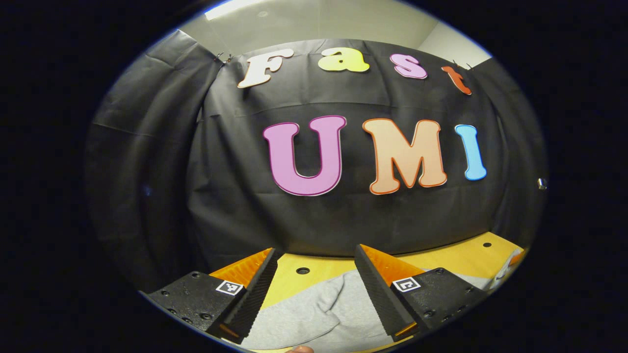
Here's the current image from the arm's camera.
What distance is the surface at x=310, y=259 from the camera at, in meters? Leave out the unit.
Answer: 0.583
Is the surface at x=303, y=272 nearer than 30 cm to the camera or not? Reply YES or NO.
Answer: NO
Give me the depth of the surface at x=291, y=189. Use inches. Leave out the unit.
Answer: 22.3
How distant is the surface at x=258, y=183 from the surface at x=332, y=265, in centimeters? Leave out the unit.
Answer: 46.8
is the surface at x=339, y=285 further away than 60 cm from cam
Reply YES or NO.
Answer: NO
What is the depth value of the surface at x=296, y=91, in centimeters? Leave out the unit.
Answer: 54.6
